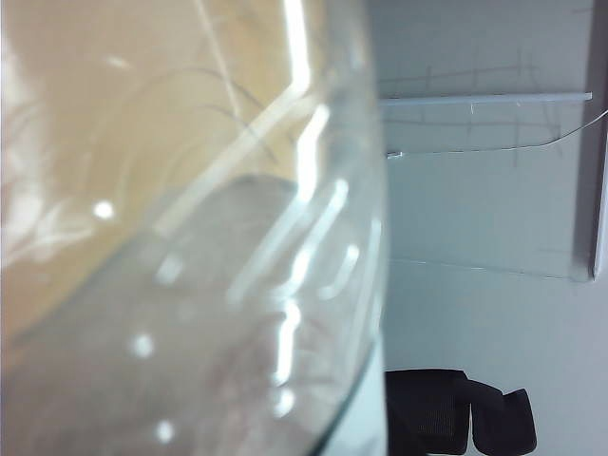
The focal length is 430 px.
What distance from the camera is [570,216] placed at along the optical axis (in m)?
1.52

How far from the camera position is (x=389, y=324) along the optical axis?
5.659 feet

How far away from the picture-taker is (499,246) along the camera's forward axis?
1594 millimetres

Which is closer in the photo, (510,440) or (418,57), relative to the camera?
(510,440)

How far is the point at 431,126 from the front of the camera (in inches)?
63.84

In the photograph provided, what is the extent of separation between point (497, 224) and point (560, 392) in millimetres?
667

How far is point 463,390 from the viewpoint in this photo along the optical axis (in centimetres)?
122.3

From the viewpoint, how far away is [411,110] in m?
1.63

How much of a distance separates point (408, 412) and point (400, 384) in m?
0.17

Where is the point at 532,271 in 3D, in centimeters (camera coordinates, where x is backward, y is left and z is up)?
(-157.4, -80.8, -16.2)

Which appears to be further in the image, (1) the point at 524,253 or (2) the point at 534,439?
(1) the point at 524,253

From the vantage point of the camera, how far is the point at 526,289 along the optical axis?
1587mm

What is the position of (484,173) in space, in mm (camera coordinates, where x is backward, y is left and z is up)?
(-1583, -637, 195)

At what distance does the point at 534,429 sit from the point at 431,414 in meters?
0.26

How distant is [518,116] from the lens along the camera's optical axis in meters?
1.53

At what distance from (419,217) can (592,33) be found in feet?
2.70

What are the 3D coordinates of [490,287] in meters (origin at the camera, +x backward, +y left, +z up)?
(-1.619, -0.676, -0.227)

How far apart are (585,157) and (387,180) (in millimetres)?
675

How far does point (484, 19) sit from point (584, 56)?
353mm

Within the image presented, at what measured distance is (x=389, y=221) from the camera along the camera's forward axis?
5.559 ft

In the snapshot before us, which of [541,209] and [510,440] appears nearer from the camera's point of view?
[510,440]
